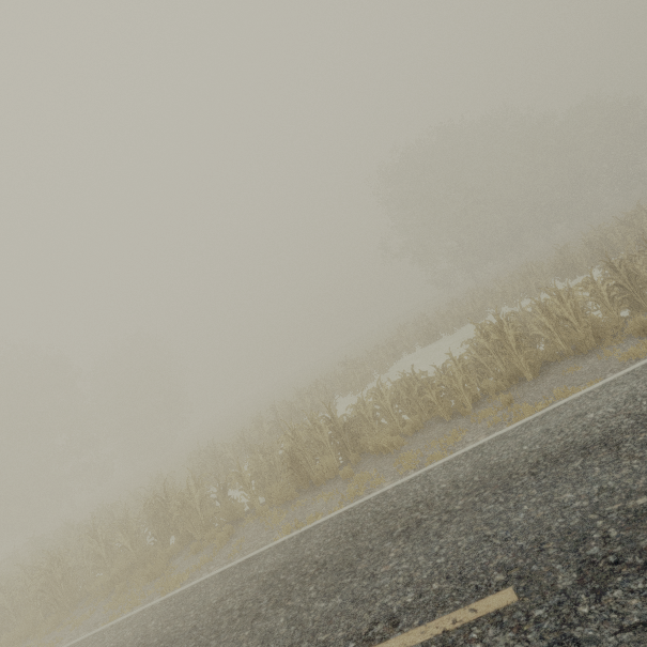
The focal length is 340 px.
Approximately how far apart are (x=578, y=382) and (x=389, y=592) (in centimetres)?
618

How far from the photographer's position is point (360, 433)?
37.0 ft

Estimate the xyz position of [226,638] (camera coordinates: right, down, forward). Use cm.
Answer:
(-152, 494, 533)

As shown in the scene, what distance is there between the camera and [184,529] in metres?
10.9

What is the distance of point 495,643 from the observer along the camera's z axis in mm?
3235

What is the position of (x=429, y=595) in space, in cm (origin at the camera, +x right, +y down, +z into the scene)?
(129, 331, 412)

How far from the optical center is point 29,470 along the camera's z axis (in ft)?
104

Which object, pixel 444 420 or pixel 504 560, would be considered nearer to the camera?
pixel 504 560

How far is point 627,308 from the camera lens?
33.5 ft

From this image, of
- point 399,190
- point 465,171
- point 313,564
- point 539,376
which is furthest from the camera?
point 399,190

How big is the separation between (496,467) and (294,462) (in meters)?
5.97

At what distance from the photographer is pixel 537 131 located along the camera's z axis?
33490mm

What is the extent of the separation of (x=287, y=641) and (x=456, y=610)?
2.44 meters

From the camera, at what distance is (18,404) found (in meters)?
32.7

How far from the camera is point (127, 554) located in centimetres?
1166

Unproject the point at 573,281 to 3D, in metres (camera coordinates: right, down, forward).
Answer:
(13.61, -2.25, 18.46)

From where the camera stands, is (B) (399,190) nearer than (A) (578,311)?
No

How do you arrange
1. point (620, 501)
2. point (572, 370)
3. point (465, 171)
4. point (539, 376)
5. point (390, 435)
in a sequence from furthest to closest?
point (465, 171) > point (390, 435) > point (539, 376) > point (572, 370) > point (620, 501)

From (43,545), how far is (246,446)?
562 inches

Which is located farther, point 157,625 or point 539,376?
point 539,376
